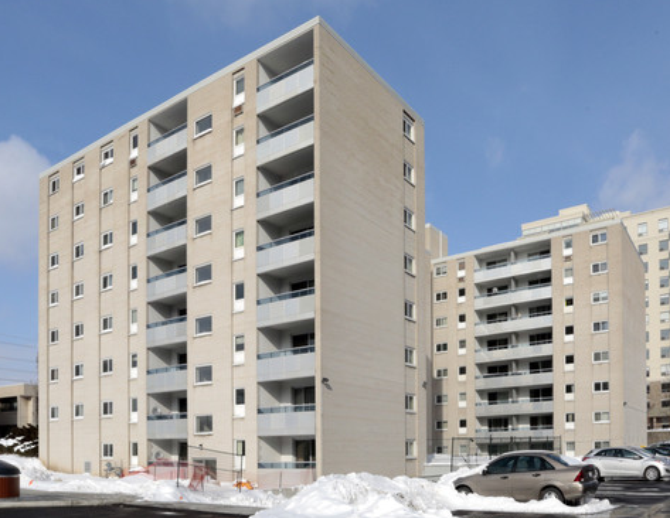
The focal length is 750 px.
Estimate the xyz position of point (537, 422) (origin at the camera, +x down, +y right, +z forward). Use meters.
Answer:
(14.69, 18.19, 67.55)

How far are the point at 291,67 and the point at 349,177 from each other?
745 cm

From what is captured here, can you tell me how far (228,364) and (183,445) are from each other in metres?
7.95

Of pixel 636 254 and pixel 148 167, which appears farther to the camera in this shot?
pixel 636 254

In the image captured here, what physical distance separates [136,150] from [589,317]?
128ft

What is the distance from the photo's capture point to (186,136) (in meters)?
43.4

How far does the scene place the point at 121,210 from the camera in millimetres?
47644

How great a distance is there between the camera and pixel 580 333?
63.1 metres

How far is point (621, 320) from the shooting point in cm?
6094

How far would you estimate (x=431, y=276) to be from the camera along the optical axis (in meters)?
76.6

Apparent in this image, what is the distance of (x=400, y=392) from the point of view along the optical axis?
133ft

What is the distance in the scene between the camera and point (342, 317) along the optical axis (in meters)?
36.0

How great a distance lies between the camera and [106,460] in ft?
150

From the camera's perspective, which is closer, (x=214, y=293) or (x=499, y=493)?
(x=499, y=493)

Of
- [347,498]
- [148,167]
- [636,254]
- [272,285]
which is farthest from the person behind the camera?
[636,254]

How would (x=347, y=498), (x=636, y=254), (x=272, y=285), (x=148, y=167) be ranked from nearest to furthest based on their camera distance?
(x=347, y=498)
(x=272, y=285)
(x=148, y=167)
(x=636, y=254)

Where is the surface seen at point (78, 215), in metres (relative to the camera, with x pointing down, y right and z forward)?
(-2.96, -17.56, 51.77)

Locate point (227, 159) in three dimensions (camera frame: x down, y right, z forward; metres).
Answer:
(-5.32, -5.73, 40.20)

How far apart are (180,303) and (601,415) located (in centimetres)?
3614

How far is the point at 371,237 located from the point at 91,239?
20695mm

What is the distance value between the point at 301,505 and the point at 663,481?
25428mm

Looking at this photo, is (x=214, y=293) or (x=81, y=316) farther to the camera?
(x=81, y=316)

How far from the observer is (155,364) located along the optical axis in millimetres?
44097
